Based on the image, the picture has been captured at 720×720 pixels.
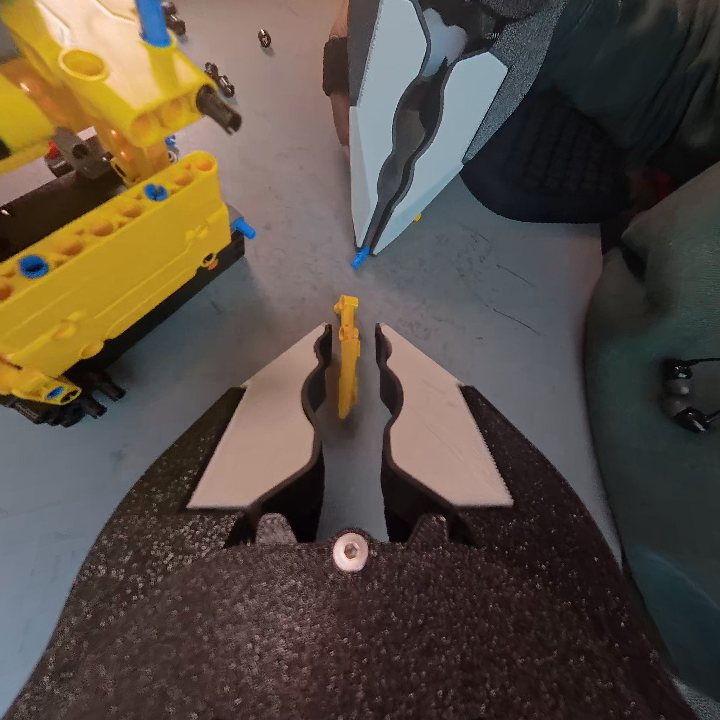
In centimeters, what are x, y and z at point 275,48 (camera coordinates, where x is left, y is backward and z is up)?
(5.7, -20.3, 21.0)

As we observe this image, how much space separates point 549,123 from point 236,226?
11.18 inches

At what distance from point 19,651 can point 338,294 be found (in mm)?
180

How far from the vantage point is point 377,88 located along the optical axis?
0.139 metres

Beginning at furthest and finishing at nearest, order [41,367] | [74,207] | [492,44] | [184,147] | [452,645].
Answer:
[184,147] > [492,44] > [74,207] > [41,367] > [452,645]

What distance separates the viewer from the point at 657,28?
227 millimetres

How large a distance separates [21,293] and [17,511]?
0.093 meters

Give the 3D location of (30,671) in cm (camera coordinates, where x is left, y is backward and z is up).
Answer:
(10.7, -9.9, -10.1)

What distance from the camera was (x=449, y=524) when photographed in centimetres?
6.4

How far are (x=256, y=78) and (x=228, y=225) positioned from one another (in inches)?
6.06

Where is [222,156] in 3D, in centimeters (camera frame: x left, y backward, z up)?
(7.8, -17.0, 11.4)

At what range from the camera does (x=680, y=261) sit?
7.64 inches

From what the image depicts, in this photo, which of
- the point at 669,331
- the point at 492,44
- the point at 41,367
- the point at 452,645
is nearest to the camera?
the point at 452,645

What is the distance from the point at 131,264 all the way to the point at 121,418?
7.2 cm

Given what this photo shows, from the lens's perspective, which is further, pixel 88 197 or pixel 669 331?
pixel 669 331

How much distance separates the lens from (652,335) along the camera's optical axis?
19.2 centimetres

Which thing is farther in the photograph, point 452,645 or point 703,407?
point 703,407

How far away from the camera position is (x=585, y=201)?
0.809ft

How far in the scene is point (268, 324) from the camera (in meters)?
0.154

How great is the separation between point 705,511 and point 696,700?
0.153 meters

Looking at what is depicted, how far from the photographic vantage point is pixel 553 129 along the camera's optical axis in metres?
0.255

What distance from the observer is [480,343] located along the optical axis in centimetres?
19.6
